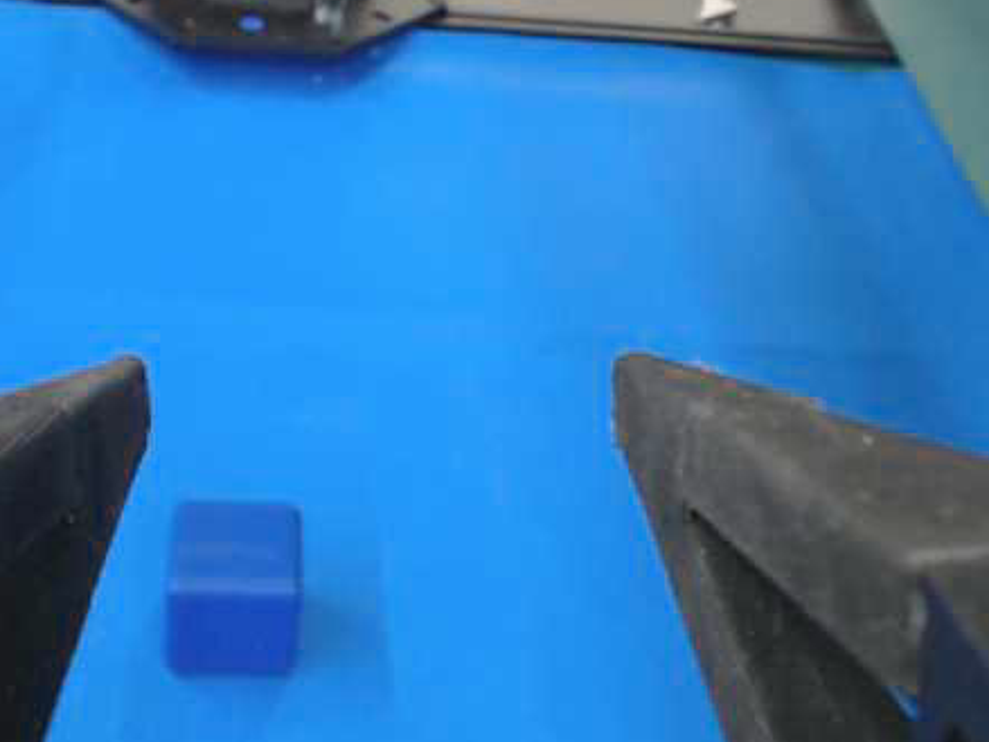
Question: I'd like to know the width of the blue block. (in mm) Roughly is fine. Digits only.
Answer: 37

